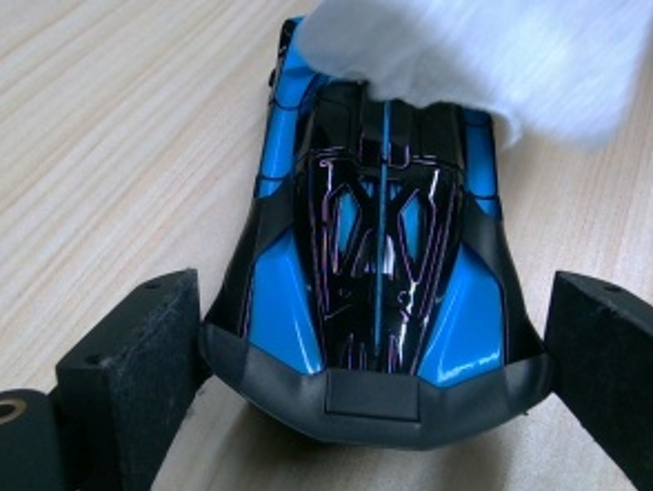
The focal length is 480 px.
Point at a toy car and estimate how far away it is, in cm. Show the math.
Location: (367, 334)
Edge pixels: (249, 214), (519, 287)
Apparent size = √((519 − 249)² + (287 − 214)²) = 280 px
True size ≈ 5.6 cm
Distance = focal length × true size / apparent size = 480 × 5.6 / 280 = 9.6 cm
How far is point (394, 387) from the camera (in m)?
0.080
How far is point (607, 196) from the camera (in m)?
0.153
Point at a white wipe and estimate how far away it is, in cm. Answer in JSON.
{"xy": [436, 56], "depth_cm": 11.7}
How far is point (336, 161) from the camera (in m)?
0.102
